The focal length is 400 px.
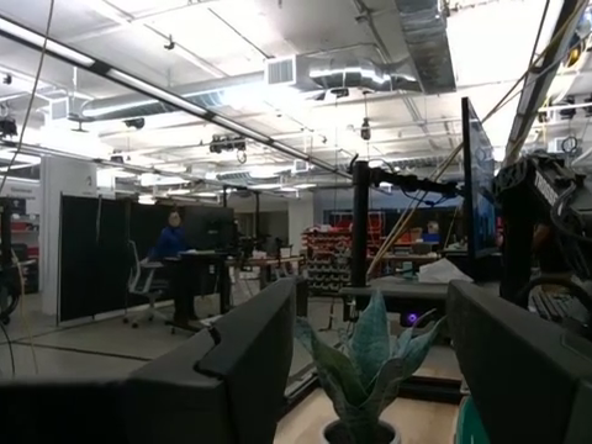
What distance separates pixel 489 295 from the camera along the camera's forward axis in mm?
88

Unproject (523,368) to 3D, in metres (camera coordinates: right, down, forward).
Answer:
(0.040, 0.026, 0.066)

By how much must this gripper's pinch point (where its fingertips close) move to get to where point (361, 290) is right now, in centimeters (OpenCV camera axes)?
(17.1, 17.6, 102.7)

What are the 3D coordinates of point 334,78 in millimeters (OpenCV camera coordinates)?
(363, -1307, 3620)

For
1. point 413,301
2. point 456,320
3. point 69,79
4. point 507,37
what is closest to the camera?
point 456,320

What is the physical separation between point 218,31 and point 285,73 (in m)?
0.649

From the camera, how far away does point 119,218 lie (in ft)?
15.650

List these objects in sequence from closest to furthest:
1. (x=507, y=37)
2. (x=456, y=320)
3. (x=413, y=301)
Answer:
(x=456, y=320)
(x=413, y=301)
(x=507, y=37)

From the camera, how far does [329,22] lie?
3.292 metres

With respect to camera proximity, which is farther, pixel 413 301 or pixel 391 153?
pixel 391 153

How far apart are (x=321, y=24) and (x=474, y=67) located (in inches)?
61.28

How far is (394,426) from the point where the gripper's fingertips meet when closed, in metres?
0.443

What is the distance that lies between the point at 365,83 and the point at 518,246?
3334 mm

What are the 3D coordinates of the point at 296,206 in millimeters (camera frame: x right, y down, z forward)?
(28, -213, 5546)

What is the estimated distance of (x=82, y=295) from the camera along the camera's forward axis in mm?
4457

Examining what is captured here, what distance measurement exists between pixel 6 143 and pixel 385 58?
4376mm

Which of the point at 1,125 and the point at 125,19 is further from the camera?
the point at 1,125

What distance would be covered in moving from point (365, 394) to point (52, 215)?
5.233 metres

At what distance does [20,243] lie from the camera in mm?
4825

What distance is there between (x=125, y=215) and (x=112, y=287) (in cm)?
83.4

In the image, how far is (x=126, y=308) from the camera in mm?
4714

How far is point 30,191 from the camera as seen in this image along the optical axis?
4.969m

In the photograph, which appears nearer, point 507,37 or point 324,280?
point 507,37

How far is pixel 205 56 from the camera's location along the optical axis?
383.3cm

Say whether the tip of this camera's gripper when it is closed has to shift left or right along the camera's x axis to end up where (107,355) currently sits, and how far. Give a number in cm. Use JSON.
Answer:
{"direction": "left", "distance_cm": 155.2}

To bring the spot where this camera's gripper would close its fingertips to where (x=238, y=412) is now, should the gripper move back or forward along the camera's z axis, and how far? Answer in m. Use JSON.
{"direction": "back", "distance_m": 0.044}

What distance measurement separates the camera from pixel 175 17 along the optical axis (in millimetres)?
3321
